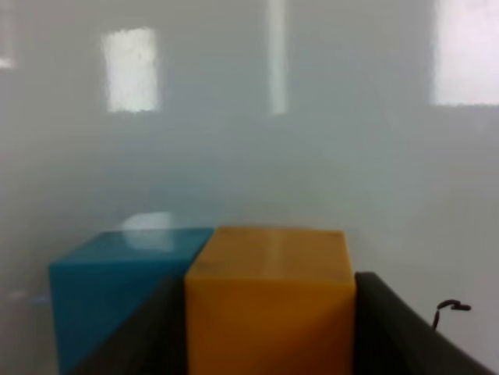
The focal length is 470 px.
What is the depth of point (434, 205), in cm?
16.6
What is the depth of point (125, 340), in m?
0.09
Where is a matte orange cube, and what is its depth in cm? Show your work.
Pixel: (270, 292)
Opposite edges: (186, 301), (354, 301)
Size in pixels = 354 - 186 = 168 px
True size ~ 3.8 cm
Distance = focal length * true size / size in pixels = 470 * 3.8 / 168 = 10.6 cm
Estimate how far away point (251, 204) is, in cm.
16.8
